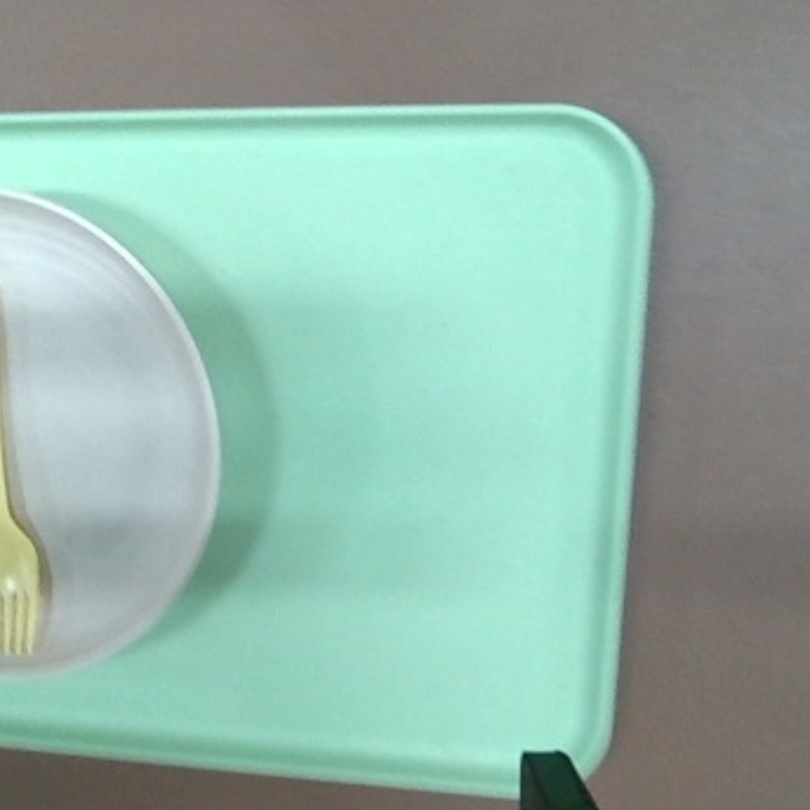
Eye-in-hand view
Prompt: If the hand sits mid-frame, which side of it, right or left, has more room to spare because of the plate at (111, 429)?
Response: right

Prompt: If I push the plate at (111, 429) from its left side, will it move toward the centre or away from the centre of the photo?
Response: toward the centre

